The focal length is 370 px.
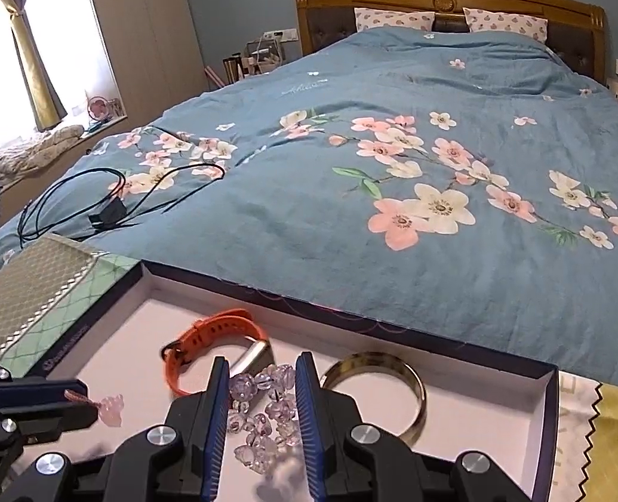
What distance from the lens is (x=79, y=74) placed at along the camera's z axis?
2.01 m

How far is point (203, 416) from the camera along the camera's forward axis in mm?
87

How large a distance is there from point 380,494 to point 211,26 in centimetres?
298.3

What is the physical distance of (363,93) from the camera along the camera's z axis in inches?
32.29

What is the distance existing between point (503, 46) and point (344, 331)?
1706 millimetres

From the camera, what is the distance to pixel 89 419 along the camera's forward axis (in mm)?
147

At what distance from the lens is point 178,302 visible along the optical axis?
0.27m

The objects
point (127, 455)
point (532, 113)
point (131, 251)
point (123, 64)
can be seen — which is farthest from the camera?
point (123, 64)

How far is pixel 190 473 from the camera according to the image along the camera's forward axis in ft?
0.22

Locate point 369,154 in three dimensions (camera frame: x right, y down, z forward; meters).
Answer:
(0.094, -0.147, 0.542)

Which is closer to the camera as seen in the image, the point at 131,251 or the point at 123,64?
the point at 131,251

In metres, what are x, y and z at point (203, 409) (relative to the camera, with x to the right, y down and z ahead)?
(-0.028, 0.043, 0.090)

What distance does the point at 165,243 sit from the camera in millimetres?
457

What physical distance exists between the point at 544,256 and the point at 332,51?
1496 millimetres

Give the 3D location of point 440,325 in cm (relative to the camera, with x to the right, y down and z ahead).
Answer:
(13.0, 6.9, 33.7)

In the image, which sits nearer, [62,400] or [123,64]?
[62,400]

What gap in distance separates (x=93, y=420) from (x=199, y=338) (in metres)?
0.09

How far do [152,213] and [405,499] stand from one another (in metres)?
0.66

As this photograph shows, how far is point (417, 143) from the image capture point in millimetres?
613

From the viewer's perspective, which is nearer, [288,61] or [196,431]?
[196,431]

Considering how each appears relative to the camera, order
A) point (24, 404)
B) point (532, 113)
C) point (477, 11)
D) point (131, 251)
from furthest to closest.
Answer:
1. point (477, 11)
2. point (532, 113)
3. point (131, 251)
4. point (24, 404)

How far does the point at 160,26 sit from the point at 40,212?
2113 millimetres

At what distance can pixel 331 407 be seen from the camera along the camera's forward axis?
0.09 metres
